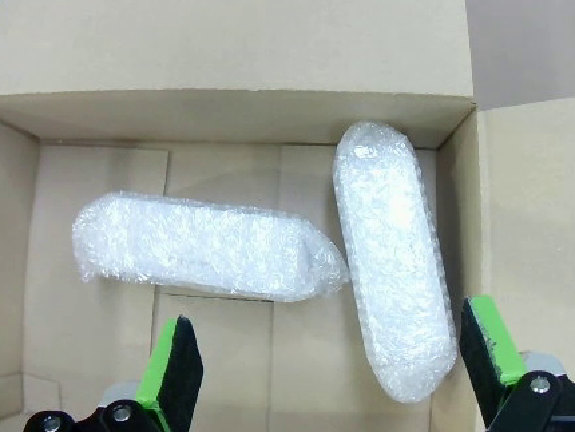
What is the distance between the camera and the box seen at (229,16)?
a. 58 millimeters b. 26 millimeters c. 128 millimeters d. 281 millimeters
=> d
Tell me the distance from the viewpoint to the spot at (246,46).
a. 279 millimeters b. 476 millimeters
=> a
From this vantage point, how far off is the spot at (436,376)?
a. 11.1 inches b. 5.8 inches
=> a
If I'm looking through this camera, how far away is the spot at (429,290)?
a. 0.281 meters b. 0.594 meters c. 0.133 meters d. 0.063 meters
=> a
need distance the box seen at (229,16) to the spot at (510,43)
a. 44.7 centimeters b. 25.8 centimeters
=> b
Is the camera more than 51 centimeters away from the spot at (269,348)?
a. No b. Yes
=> a
